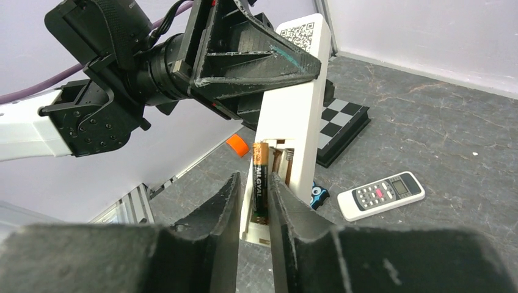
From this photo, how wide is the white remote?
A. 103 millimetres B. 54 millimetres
B
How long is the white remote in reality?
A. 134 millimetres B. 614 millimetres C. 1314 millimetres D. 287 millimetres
A
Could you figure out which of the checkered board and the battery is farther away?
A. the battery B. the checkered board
B
